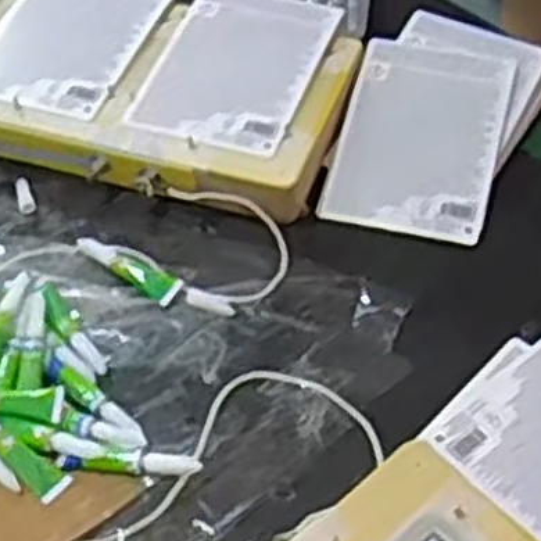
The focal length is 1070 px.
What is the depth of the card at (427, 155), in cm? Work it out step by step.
Endpoints: (435, 49), (397, 234)
Actual span: about 13.8 cm
Span in the image = sqrt((435 - 397)^2 + (234 - 49)^2) = 189 px
Depth = focal length * actual span / span in the image = 1070 * 13.8 / 189 = 78.1 cm
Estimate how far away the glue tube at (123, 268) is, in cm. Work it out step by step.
Endpoints: (81, 238), (176, 301)
Actual span: about 7.6 cm
Span in the image = sqrt((176 - 81)^2 + (301 - 238)^2) = 114 px
Depth = focal length * actual span / span in the image = 1070 * 7.6 / 114 = 71.3 cm
